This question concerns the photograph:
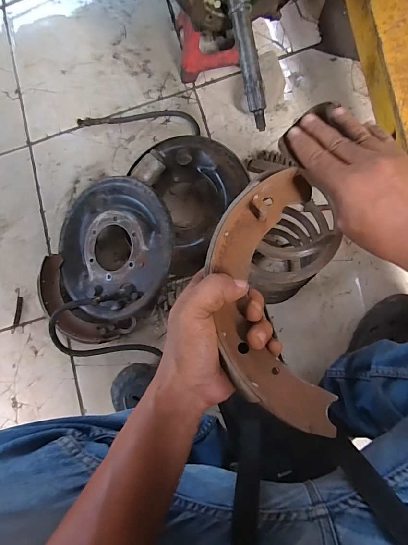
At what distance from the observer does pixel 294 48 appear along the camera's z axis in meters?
0.746

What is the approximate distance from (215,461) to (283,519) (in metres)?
0.201

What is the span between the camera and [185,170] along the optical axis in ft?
2.223

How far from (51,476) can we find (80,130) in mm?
713

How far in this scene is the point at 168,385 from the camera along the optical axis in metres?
0.256

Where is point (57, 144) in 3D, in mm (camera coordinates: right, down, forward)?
(-332, -290, 779)

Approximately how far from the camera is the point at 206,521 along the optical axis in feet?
1.053

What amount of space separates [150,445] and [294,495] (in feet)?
0.666

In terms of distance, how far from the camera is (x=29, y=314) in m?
0.730

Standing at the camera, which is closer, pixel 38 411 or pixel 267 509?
pixel 267 509

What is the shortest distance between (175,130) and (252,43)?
0.980 ft

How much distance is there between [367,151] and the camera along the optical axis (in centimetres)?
28.0

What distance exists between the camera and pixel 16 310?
73.4 cm

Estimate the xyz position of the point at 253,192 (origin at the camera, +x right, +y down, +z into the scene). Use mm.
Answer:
(45, -73, 313)

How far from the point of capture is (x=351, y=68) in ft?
2.380

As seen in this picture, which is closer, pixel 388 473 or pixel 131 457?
pixel 131 457

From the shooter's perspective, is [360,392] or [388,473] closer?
[388,473]

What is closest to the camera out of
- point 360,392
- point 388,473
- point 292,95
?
point 388,473

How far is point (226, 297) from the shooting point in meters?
0.261

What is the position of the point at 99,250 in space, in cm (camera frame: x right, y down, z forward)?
(-22.1, -4.6, 72.0)

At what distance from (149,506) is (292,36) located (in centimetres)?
87.9

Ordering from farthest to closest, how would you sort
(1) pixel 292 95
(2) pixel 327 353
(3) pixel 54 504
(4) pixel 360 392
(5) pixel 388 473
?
(1) pixel 292 95 → (2) pixel 327 353 → (4) pixel 360 392 → (5) pixel 388 473 → (3) pixel 54 504

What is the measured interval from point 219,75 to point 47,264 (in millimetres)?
557
